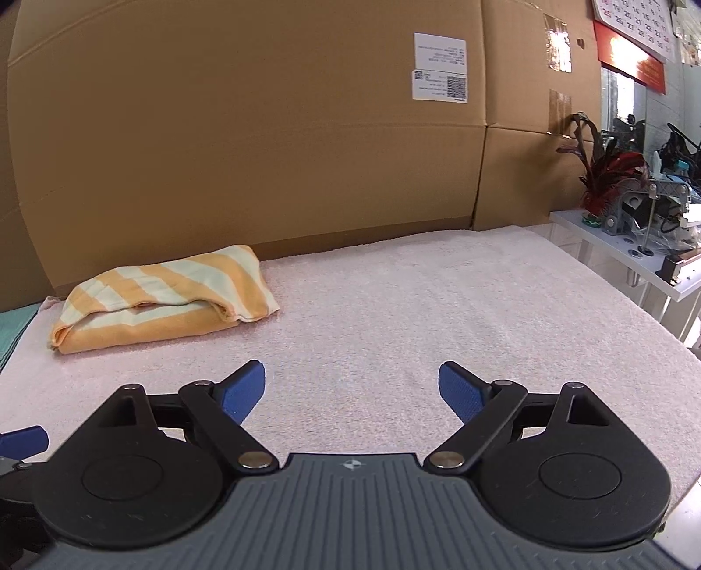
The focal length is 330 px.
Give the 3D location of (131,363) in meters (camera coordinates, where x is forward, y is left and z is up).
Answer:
(0.255, 0.215, -0.074)

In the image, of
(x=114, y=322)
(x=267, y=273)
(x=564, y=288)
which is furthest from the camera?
(x=267, y=273)

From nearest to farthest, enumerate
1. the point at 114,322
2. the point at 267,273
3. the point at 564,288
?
the point at 114,322 < the point at 564,288 < the point at 267,273

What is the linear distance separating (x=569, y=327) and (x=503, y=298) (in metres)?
0.077

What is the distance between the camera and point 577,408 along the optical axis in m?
0.074

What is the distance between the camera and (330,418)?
0.680 feet

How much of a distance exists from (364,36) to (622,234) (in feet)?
1.627

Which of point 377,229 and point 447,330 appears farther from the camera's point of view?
point 377,229

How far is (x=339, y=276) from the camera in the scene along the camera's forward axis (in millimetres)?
370

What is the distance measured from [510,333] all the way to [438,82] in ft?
0.999

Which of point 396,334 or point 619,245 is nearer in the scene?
point 396,334

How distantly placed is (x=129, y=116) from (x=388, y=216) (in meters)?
0.356

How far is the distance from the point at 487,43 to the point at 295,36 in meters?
0.252

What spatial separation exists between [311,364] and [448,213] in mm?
308

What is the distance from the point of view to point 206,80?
0.907 ft

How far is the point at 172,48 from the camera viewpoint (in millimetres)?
243

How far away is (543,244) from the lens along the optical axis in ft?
1.349

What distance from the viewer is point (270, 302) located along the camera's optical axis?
1.006 feet

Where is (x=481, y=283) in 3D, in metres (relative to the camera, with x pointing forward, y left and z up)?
(0.335, -0.137, 0.004)

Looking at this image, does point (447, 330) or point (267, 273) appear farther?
point (267, 273)

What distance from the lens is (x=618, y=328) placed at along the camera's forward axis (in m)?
0.245

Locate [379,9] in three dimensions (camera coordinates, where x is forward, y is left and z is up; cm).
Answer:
(27.6, -2.9, 32.0)

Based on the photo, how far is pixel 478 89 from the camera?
35.2 cm
